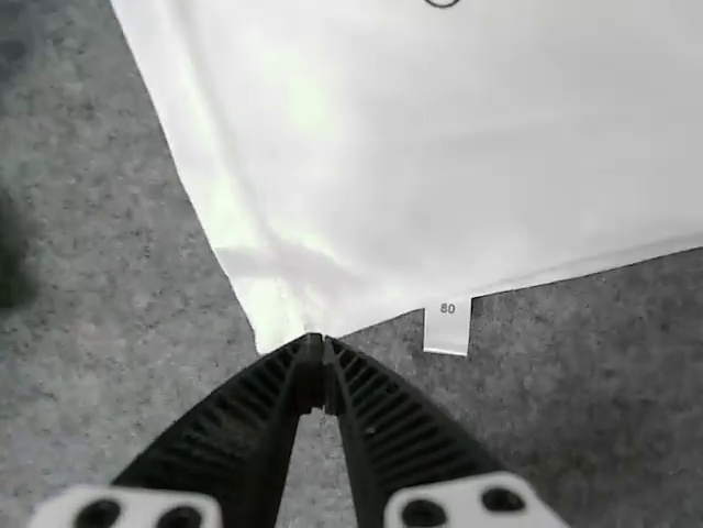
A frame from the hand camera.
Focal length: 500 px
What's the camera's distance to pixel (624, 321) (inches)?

about 6.4 in

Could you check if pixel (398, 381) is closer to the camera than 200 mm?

yes

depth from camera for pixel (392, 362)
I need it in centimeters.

about 17.2 cm

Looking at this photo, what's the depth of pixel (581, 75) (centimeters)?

about 14.1 cm

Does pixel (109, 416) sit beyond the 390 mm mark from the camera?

no

